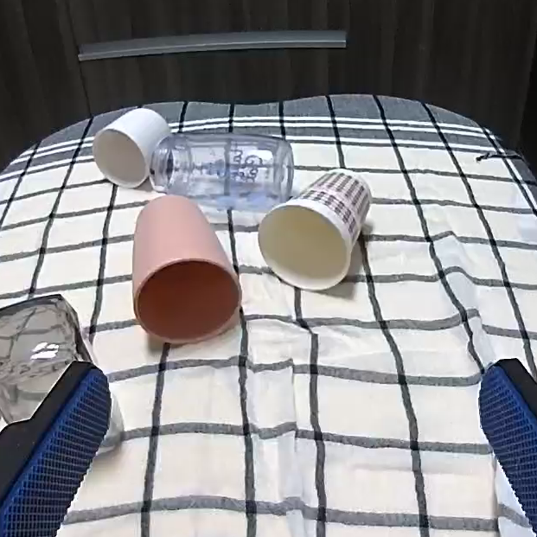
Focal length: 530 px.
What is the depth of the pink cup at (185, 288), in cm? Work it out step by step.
True span ≈ 11.1 cm
Opposite edges: (182, 197), (188, 342)
Span in the image = √((188 − 182)² + (342 − 197)²) = 145 px
Distance from the camera = focal length × true span / span in the image = 530 × 11.1 / 145 = 40.6 cm
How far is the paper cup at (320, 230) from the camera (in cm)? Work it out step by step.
True span ≈ 6.5 cm
Opposite edges: (297, 195), (347, 270)
Span in the image = √((347 − 297)² + (270 − 195)²) = 90 px
Distance from the camera = focal length × true span / span in the image = 530 × 6.5 / 90 = 38.3 cm
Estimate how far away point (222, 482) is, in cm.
28.1
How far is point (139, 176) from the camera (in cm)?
51.8
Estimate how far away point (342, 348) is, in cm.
36.1
